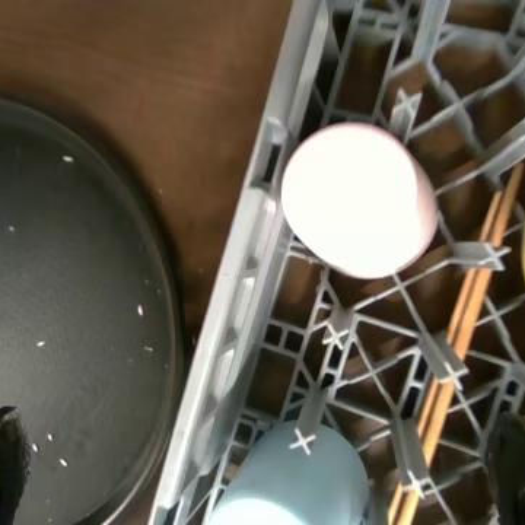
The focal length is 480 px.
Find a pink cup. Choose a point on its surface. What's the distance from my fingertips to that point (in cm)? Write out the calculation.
Where the fingertips would meet: pixel (250, 435), depth ≈ 9.5 cm
Pink cup: pixel (356, 197), depth ≈ 19.7 cm
Forward = object depth - fingertip depth = 19.7 - 9.5 = 10.2 cm
Right of the fingertips ≈ 4.4 cm
Down from the fingertips ≈ -6.1 cm
Straight-line distance = sqrt(forward^2 + right^2 + down^2) = sqrt(10.2^2 + 4.4^2 + (-6.1)^2) = 12.7 cm
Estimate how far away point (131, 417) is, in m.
0.34
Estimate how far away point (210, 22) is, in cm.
32.6
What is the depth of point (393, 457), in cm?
29.0
